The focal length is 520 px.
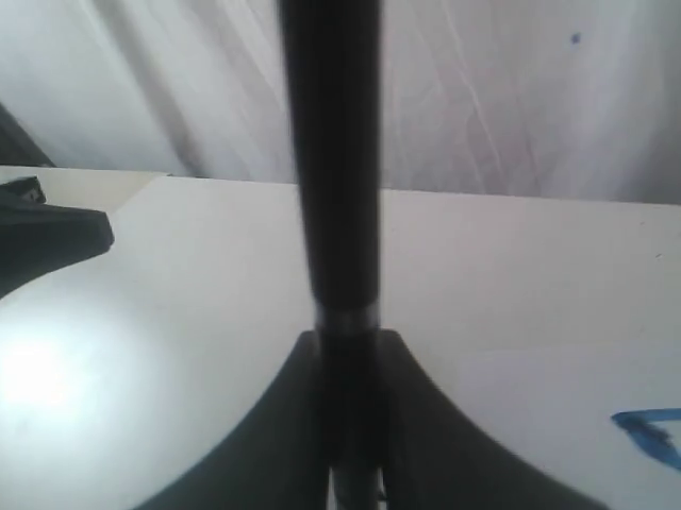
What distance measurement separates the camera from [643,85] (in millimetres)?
522

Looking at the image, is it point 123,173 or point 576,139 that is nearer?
point 576,139

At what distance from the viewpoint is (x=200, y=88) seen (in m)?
1.008

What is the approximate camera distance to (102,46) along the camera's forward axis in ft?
3.653

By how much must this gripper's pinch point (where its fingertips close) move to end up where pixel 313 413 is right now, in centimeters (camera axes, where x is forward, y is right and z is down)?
(-3.0, -0.6, -0.2)

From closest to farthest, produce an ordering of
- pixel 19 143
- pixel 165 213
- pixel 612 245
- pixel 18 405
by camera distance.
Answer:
pixel 612 245
pixel 18 405
pixel 165 213
pixel 19 143

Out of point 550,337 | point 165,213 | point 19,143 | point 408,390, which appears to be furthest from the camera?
point 19,143

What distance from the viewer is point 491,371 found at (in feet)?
1.470

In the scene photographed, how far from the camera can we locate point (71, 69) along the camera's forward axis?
1.276 meters

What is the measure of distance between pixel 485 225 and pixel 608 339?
193mm

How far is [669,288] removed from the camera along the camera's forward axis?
1.430 feet

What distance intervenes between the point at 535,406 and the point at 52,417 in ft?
1.884

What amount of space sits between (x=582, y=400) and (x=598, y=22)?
13.88 inches

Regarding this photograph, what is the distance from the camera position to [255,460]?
0.235 ft

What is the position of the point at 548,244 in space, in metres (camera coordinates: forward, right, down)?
(0.526, 0.208, 0.013)

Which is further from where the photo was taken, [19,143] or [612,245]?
[19,143]

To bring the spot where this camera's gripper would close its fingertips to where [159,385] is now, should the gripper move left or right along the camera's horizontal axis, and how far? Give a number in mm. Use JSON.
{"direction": "left", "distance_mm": 213}

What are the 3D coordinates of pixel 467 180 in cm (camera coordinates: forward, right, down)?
(76.3, 18.6, -7.6)

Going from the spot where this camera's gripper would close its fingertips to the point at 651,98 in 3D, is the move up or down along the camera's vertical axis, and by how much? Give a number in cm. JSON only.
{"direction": "up", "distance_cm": 16.7}

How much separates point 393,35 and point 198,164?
27.36 inches

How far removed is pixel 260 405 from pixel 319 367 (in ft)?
0.052

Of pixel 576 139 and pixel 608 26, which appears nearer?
pixel 608 26

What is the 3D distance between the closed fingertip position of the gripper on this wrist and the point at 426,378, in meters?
0.029

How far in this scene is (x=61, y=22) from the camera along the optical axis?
1.147 m

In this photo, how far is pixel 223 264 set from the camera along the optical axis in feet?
2.483

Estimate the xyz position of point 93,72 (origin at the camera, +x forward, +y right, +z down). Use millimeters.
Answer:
(1220, -568, -368)

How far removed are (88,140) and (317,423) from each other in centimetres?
164.0
